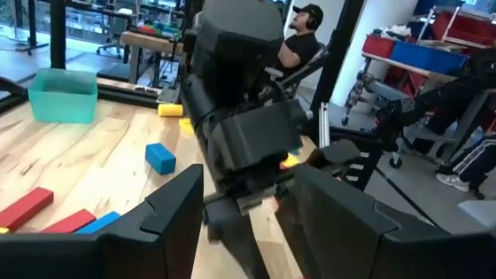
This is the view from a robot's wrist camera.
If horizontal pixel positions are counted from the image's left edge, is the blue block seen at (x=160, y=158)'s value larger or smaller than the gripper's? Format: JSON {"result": "smaller"}
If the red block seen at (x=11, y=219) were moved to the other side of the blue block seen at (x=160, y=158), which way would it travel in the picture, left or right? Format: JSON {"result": "right"}
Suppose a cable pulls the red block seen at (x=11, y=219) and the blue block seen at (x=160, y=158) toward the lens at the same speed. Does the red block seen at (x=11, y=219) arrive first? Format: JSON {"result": "yes"}
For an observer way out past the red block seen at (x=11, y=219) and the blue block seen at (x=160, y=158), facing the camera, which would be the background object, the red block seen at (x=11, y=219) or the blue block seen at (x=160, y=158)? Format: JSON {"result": "the red block"}
